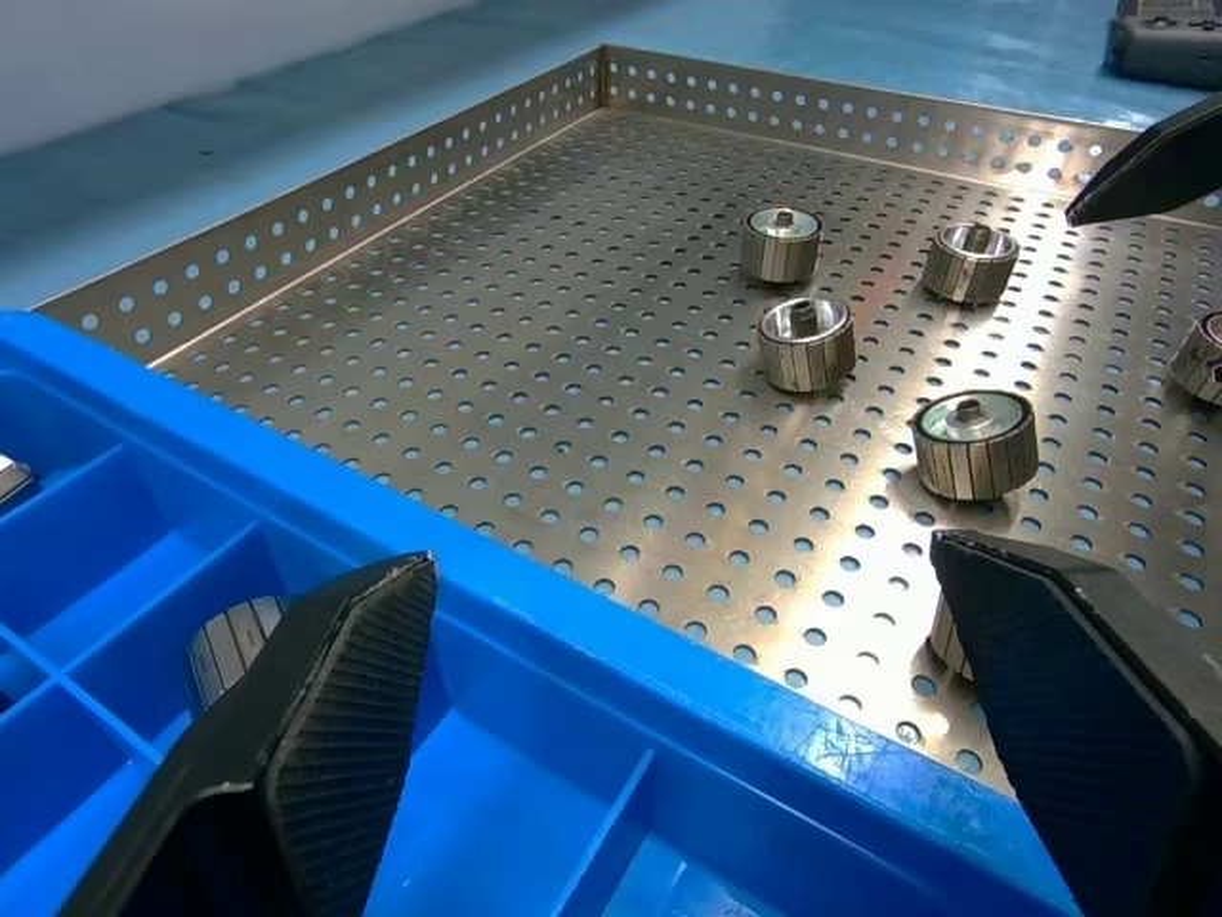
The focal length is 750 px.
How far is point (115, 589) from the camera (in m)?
0.216
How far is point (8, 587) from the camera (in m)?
0.196
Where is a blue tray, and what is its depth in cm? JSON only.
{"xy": [604, 768], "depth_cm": 15.8}
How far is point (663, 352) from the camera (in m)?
0.311
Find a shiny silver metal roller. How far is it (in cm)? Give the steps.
Pixel: (783, 237)
Opposite edges: (741, 238), (818, 251)
Span in the image = √((818 - 741)² + (251 - 238)²) = 78 px
Real span ≈ 3.5 cm
Depth = focal length · real span / span in the image = 750 · 3.5 / 78 = 33.7 cm
